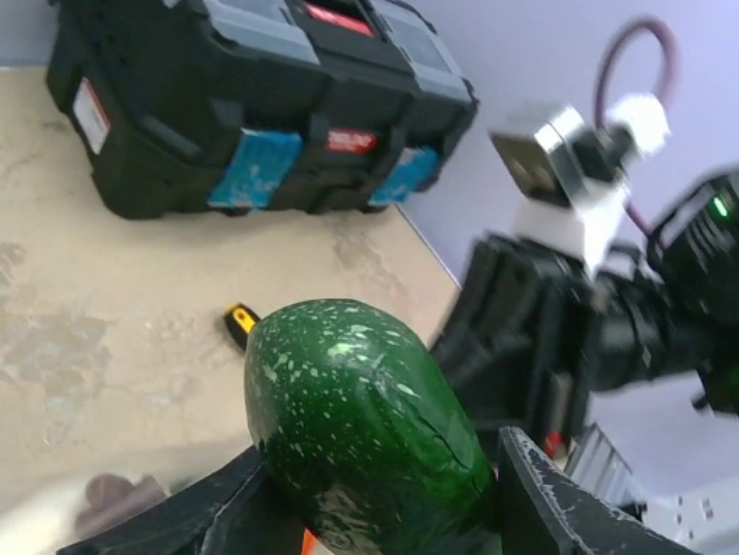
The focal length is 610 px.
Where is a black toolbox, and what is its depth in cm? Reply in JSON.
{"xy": [247, 101], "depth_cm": 49.3}
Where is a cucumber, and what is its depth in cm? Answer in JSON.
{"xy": [375, 461], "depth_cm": 9.2}
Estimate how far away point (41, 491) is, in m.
0.404
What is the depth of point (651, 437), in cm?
91.5
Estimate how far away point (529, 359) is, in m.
0.270
